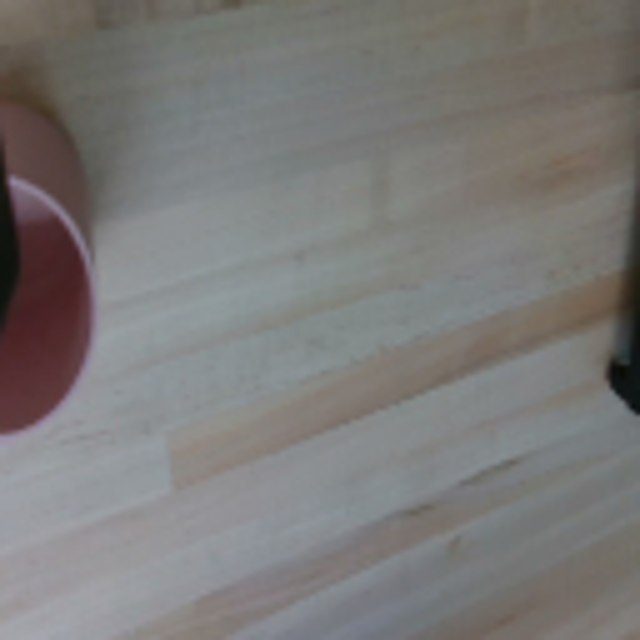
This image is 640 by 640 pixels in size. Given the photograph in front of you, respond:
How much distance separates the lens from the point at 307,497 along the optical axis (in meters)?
0.49

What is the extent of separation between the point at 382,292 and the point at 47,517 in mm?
259

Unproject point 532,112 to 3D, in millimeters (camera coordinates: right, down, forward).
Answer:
(160, -117, 471)

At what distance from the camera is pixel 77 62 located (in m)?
0.34

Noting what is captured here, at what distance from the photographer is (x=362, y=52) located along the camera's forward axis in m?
0.41

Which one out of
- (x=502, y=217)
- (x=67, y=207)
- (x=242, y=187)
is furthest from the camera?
(x=502, y=217)

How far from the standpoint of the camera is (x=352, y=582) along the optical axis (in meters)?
0.54

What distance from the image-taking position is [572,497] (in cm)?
61.5

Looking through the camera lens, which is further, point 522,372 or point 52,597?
point 522,372

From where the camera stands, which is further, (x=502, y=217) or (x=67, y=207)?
(x=502, y=217)

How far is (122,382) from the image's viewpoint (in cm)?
40.6

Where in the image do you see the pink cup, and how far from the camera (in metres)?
(42, 302), 0.348 metres

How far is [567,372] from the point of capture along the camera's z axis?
1.848 ft

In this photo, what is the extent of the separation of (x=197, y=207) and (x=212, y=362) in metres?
0.08

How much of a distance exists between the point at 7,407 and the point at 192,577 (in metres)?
0.22

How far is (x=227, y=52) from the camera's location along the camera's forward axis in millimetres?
373

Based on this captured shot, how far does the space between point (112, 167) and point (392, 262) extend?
7.97 inches

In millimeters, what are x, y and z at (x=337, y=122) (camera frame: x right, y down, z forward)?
(11, -98, 412)
